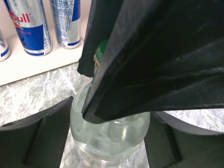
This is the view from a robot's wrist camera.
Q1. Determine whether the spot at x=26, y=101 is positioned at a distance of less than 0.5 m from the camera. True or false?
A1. True.

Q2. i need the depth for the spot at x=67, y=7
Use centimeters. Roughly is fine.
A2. Around 23 cm.

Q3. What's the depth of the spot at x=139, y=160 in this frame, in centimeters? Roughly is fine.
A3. Around 23 cm.

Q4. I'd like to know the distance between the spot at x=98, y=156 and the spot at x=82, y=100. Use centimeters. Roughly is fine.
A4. Around 4 cm.

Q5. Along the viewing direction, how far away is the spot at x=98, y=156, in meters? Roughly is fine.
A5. Around 0.10 m.

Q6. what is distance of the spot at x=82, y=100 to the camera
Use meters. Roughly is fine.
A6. Around 0.10 m.

